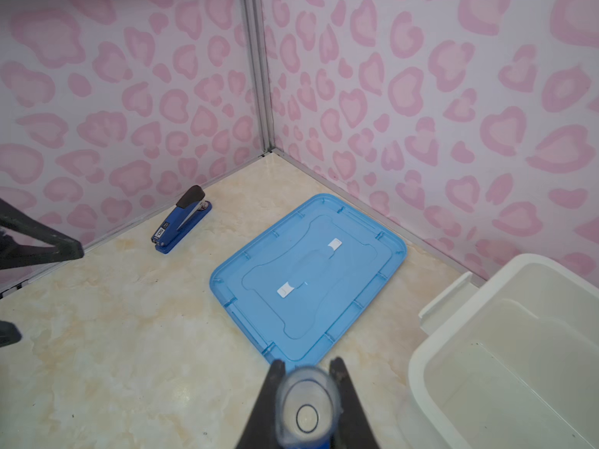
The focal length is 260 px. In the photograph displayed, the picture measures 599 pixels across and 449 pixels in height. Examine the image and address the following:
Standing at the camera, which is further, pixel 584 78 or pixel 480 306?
pixel 584 78

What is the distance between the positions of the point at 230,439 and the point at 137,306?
10.51 inches

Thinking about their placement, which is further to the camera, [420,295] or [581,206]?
[420,295]

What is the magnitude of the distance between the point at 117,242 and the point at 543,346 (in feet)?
2.46

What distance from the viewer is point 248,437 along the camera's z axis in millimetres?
62

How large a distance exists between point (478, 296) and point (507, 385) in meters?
0.20

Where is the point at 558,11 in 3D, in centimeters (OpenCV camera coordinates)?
(28.7, -22.1, 28.2)

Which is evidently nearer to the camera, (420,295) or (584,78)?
(584,78)

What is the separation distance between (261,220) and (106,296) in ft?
1.05

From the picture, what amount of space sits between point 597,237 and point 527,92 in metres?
0.21

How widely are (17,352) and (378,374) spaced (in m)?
0.57

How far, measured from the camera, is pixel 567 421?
0.33m

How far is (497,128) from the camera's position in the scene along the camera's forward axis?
1.213 feet

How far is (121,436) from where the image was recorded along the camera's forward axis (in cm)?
34.4

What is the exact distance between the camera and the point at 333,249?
0.52m

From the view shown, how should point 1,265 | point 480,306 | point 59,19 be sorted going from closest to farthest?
point 1,265 → point 480,306 → point 59,19

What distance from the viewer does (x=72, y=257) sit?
204 millimetres

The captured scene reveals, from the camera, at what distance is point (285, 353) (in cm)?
39.8

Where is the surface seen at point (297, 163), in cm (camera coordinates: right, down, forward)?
(-0.4, -16.7, 76.0)

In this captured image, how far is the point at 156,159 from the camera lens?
63.9cm

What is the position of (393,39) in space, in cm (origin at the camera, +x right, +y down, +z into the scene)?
(15.4, -28.2, 42.0)

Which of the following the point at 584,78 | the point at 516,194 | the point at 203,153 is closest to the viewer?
the point at 584,78

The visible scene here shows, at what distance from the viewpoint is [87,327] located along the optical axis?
44.5 centimetres
